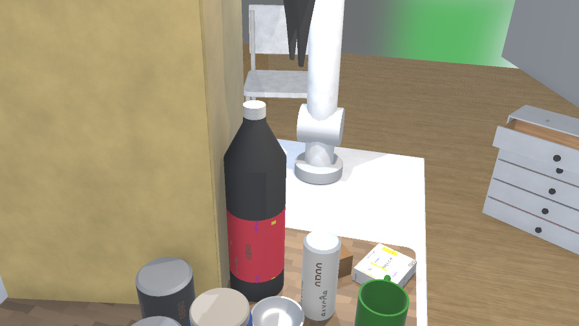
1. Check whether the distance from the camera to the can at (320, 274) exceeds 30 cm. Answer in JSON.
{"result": true}
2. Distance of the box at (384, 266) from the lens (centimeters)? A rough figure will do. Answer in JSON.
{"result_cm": 74}
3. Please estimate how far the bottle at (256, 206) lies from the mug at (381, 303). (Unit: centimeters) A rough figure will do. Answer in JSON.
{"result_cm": 24}
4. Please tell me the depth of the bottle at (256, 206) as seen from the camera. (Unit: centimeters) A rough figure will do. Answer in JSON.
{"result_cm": 62}
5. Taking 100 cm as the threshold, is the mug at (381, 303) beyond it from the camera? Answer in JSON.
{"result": false}
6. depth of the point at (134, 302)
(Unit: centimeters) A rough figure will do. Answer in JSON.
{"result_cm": 69}
